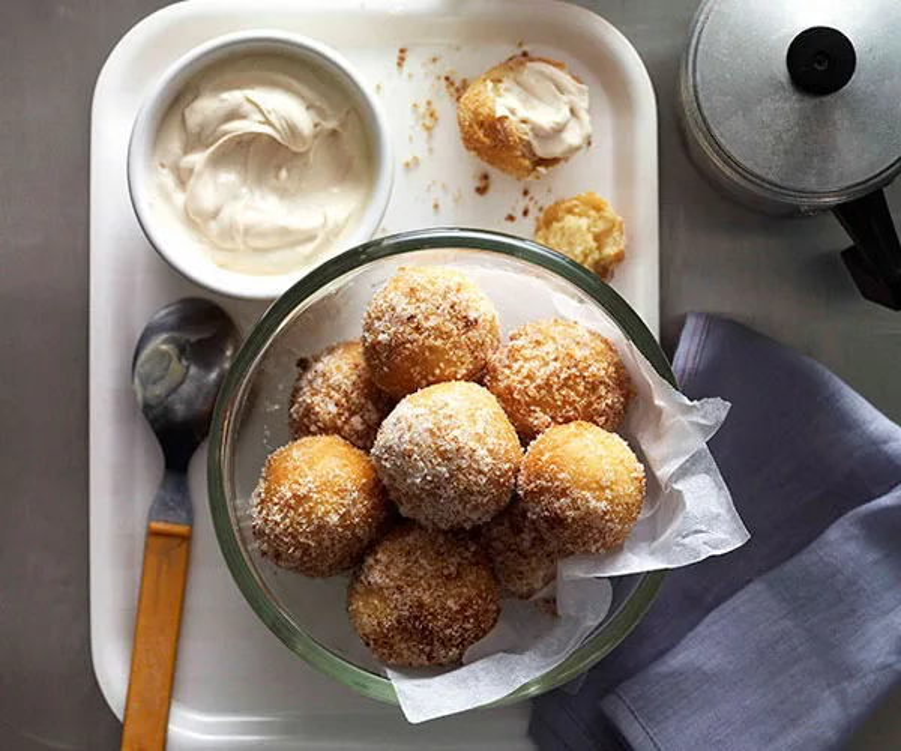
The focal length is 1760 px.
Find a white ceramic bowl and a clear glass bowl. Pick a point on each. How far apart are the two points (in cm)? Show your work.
White ceramic bowl: pixel (161, 105), depth ≈ 71.2 cm
Clear glass bowl: pixel (268, 428), depth ≈ 70.9 cm
Offset in the image plane ≈ 13.7 cm
Depth offset = 71.2 − 70.9 = 0.3 cm
Distance = √(offset in the image plane² + depth offset²) = √(13.7² + 0.3²) = 13.7 cm
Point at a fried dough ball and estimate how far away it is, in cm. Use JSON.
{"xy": [422, 597], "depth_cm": 64.1}
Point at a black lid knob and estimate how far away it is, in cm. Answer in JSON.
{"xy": [820, 60], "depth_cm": 70.0}
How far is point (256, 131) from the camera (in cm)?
71.4
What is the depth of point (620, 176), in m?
0.75
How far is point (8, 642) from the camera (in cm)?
78.5
